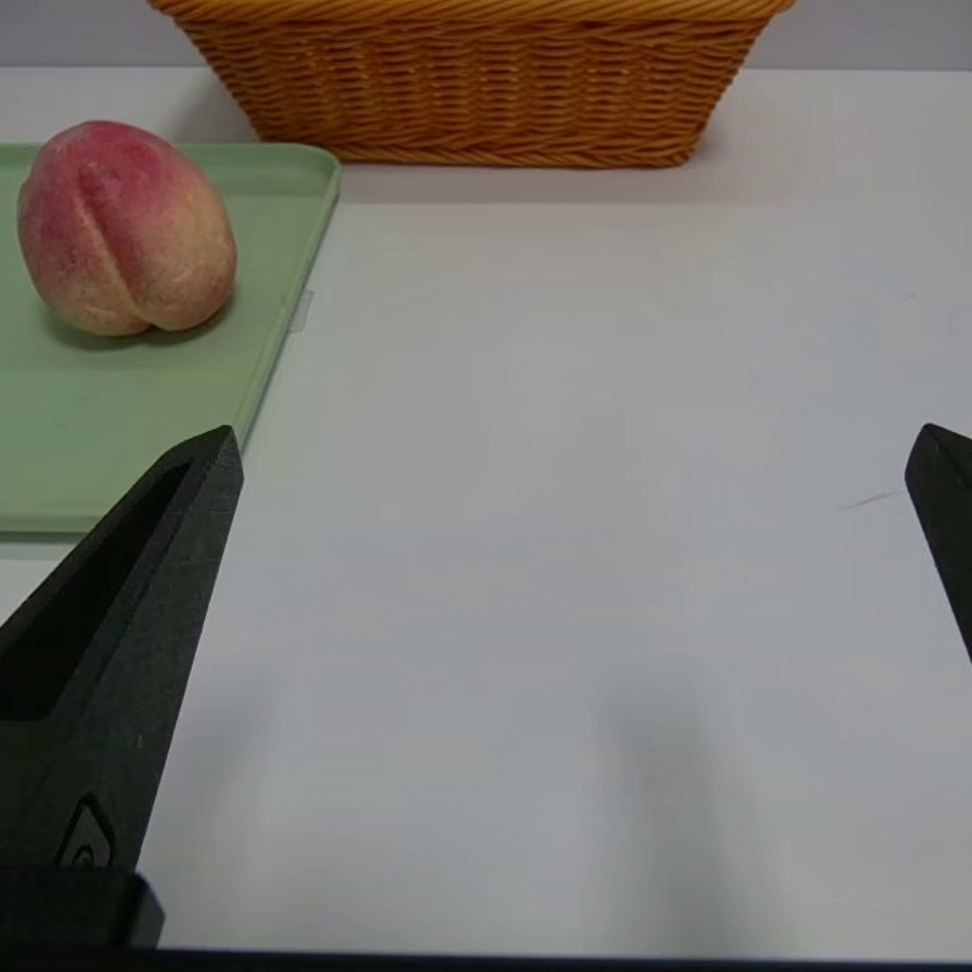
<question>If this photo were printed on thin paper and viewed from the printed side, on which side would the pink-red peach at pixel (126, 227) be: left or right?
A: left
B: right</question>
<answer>A: left</answer>
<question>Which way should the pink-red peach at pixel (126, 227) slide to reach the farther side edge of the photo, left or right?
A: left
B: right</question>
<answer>B: right</answer>
